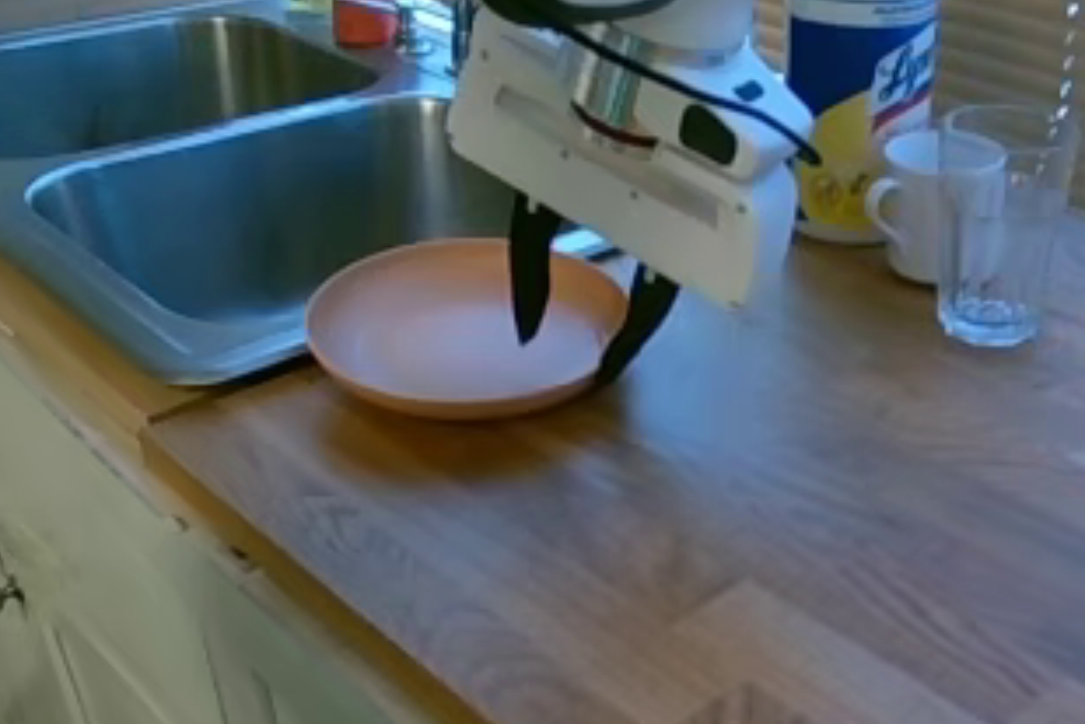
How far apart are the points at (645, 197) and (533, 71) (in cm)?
8.6
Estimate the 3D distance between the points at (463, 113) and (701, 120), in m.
0.159
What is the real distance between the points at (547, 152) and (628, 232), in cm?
6.0
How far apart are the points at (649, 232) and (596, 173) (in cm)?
4.1
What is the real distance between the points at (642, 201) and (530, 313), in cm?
12.1
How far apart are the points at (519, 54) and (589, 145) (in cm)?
5.7
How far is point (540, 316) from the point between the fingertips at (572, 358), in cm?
3.1
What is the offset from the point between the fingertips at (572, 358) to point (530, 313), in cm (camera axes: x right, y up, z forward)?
-2.3, 2.5, -1.0
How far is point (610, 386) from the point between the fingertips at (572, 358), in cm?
3.6
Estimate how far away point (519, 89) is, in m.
0.712
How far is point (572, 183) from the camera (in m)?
0.717
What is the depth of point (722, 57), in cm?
65.0
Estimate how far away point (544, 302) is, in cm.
79.4
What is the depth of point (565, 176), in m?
0.718
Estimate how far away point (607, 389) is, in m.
0.777
